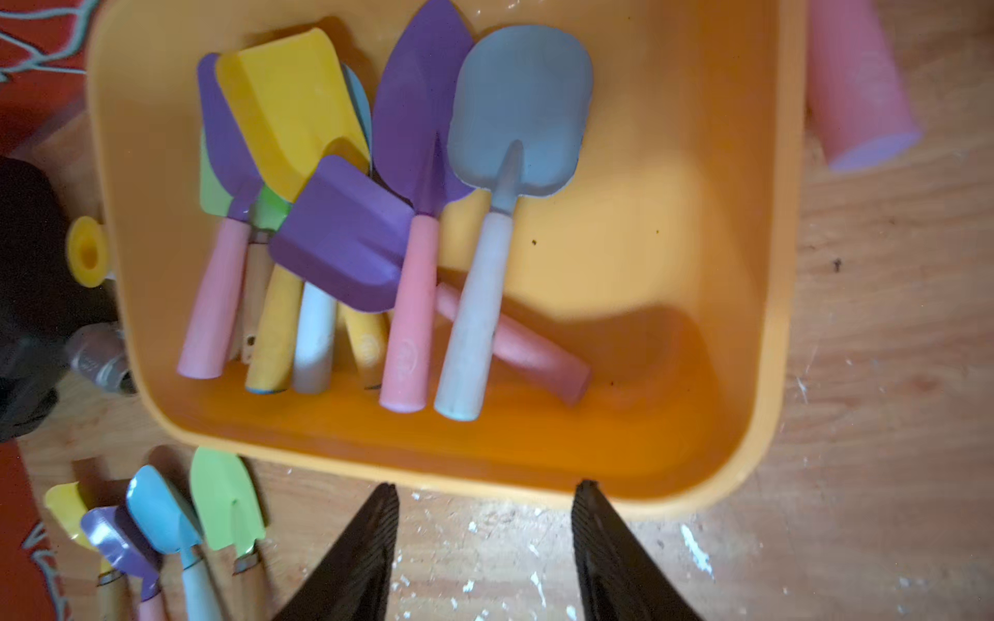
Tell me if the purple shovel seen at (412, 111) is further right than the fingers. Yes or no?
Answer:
no
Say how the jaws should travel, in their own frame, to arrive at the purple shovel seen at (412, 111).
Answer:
1.7 in to the left / 3.6 in up / 6.4 in forward
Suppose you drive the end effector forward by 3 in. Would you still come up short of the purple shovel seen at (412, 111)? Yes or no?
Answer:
yes
